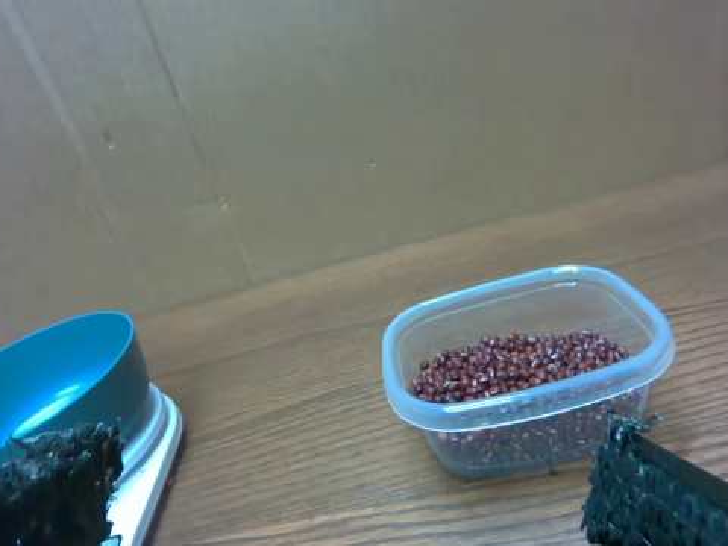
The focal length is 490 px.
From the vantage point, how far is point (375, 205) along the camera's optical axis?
2.007 feet

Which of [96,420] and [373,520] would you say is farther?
[96,420]

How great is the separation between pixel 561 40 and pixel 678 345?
361 mm

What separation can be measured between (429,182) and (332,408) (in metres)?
0.32

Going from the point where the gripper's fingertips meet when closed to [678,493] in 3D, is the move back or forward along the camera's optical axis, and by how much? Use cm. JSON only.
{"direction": "back", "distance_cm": 2.2}

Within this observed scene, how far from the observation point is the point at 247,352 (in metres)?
0.50

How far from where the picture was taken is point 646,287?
414mm

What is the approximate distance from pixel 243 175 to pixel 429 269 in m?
0.25

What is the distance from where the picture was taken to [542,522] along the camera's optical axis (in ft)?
0.85

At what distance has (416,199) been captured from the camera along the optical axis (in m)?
0.61

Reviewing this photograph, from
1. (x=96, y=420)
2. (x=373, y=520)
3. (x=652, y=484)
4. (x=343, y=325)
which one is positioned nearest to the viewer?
(x=652, y=484)

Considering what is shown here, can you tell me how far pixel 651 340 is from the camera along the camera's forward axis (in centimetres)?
26.9

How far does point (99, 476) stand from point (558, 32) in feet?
1.96

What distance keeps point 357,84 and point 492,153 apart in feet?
0.59

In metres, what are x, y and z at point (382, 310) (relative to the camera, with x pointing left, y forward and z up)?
(-0.019, 0.502, -0.038)

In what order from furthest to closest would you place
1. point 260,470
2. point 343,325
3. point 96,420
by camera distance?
point 343,325 > point 260,470 > point 96,420

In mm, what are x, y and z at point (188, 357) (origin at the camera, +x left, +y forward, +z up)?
(188, 526, -90)

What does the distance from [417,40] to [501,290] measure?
33.0 centimetres

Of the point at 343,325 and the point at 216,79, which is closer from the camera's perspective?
the point at 343,325

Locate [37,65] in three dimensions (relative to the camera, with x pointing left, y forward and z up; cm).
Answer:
(36.1, 53.4, 22.9)

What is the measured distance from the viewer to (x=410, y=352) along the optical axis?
339 mm

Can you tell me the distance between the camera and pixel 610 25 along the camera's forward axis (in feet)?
1.75

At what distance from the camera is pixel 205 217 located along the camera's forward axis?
611 mm

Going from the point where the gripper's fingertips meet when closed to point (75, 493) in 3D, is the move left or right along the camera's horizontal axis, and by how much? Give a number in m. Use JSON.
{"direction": "left", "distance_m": 0.048}

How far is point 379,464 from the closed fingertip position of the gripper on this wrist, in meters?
0.25

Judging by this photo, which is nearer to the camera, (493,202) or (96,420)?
(96,420)

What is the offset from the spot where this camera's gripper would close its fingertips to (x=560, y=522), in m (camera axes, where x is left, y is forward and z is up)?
(-0.104, 0.163, -0.097)
